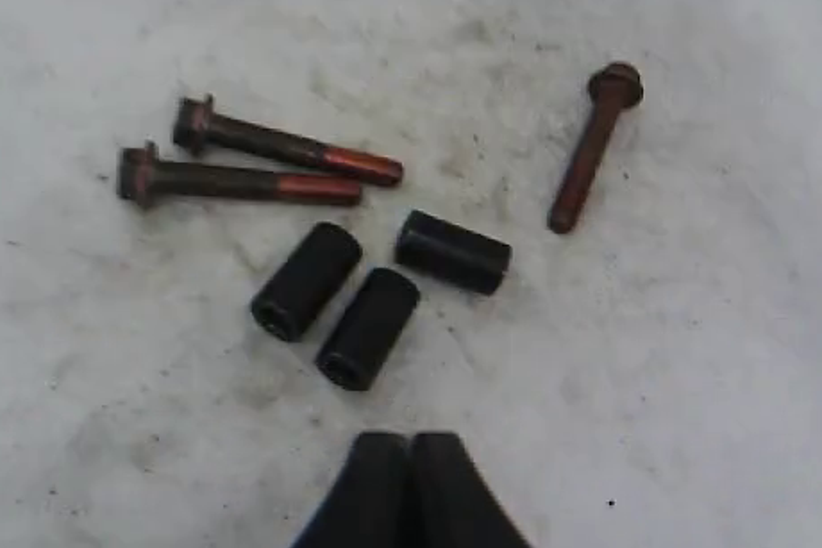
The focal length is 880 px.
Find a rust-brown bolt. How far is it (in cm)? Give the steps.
Pixel: (147, 179)
Endpoints: (118, 175), (326, 175)
Apparent size = 326 - 118 = 208 px
True size: about 6.2 cm
Depth = focal length * true size / apparent size = 880 * 6.2 / 208 = 26.2 cm
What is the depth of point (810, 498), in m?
0.277
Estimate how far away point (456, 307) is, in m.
0.274
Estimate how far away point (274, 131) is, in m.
0.277
